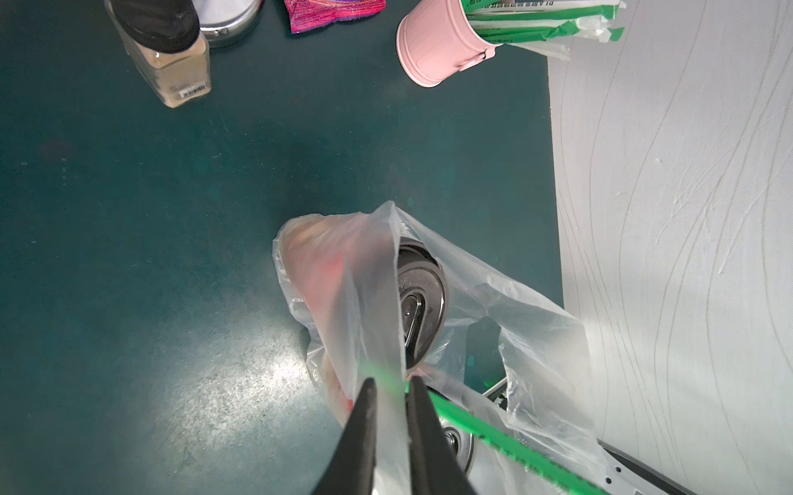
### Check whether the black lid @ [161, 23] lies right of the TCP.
no

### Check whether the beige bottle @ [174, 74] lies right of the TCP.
no

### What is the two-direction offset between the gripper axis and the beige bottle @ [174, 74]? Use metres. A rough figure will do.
left by 0.16 metres, up by 0.10 metres

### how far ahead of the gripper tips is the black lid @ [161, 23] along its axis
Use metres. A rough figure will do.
0.14 metres

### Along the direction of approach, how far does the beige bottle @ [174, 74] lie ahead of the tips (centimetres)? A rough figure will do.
17 centimetres

